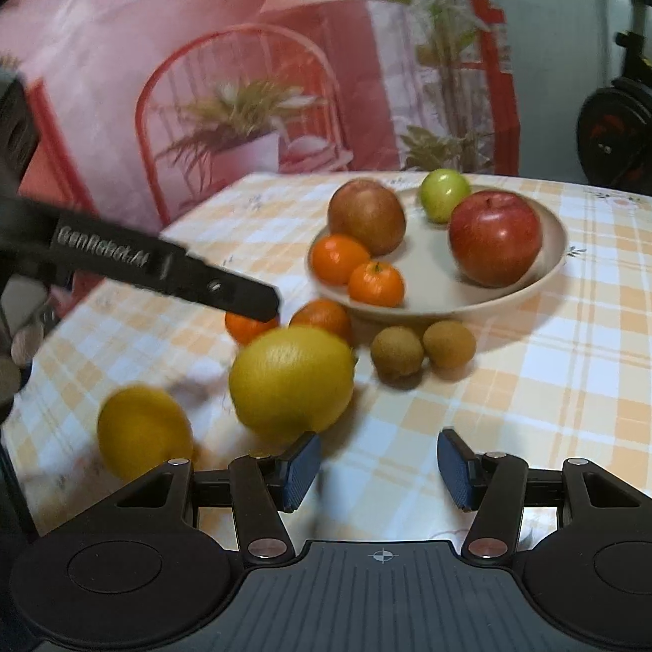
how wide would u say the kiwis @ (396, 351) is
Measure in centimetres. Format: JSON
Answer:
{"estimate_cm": 2.8}
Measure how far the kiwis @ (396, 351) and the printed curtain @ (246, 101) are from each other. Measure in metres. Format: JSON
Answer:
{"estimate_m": 0.658}
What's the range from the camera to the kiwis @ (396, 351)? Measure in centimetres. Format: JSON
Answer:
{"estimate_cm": 19.2}
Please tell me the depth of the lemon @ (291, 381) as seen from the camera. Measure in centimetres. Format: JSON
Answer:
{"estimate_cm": 14.1}
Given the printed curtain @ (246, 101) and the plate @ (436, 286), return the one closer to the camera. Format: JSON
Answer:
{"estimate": "plate"}
